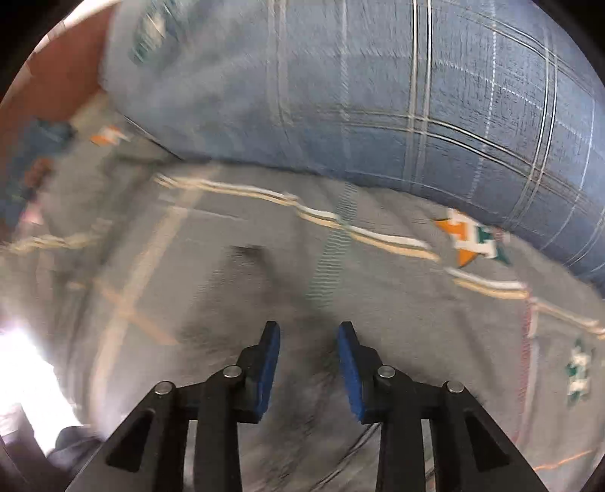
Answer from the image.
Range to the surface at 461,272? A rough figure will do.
~20 centimetres
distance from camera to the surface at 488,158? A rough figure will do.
~16 centimetres
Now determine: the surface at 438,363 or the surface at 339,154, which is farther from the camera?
the surface at 339,154
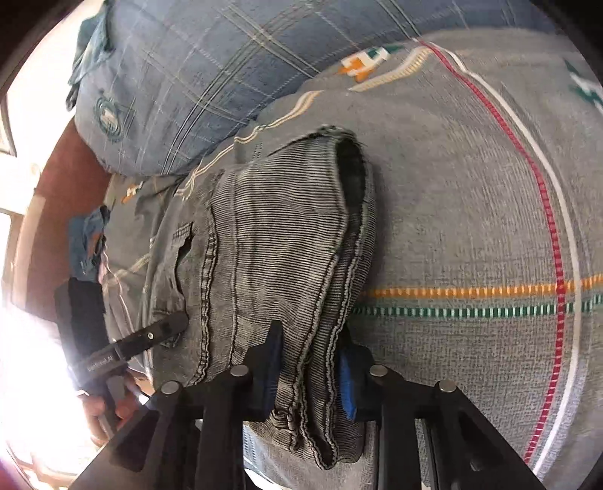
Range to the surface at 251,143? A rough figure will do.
~28 centimetres
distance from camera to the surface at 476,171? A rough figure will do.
~10 centimetres
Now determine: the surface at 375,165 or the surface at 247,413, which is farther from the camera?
the surface at 375,165
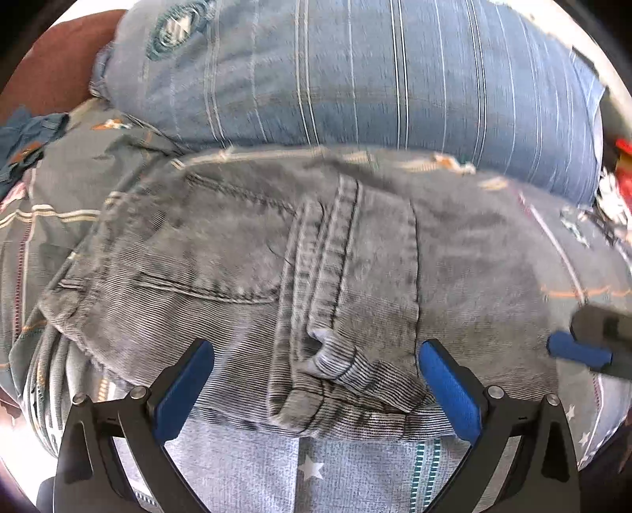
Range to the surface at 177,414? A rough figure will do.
~6 centimetres
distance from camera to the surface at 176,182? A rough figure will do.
~18 centimetres
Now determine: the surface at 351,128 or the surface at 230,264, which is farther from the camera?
the surface at 351,128
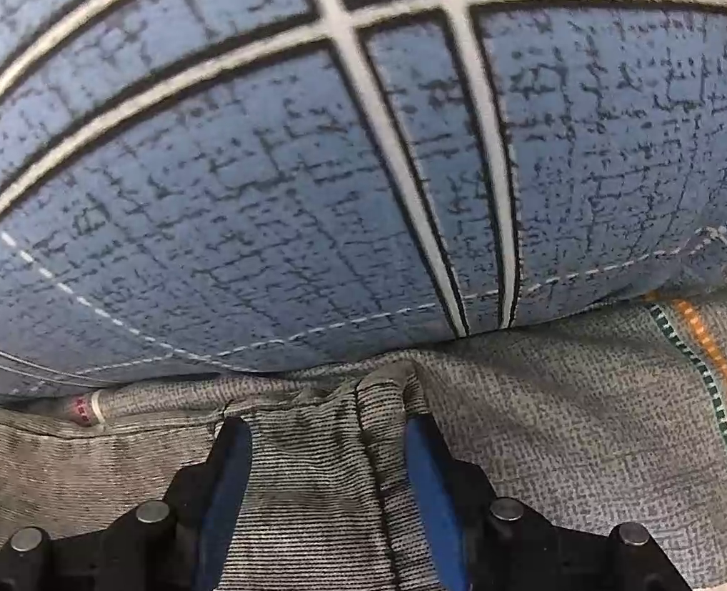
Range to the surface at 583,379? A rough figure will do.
~11 centimetres
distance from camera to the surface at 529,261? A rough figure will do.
~8 centimetres
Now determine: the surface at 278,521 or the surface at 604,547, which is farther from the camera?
the surface at 278,521
